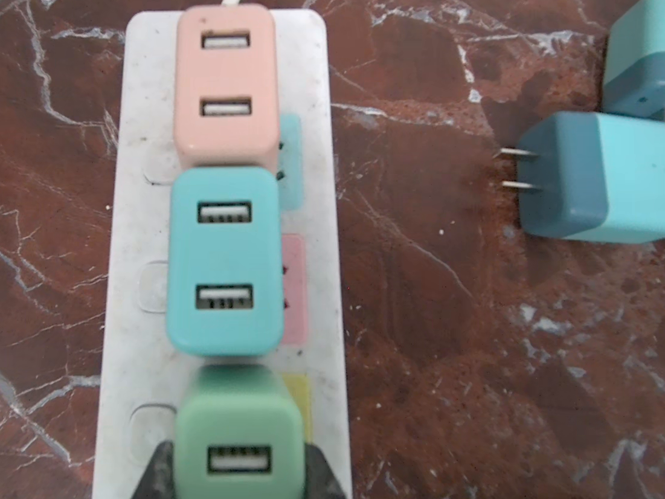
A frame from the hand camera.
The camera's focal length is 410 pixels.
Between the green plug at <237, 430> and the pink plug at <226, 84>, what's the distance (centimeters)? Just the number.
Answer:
7.3
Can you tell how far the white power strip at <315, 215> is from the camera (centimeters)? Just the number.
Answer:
14.3
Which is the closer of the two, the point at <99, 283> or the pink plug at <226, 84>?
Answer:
pink plug at <226, 84>
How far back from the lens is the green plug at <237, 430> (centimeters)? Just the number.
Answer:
7.7
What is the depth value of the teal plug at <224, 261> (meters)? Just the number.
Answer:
0.087
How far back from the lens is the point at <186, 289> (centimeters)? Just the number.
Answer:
8.4
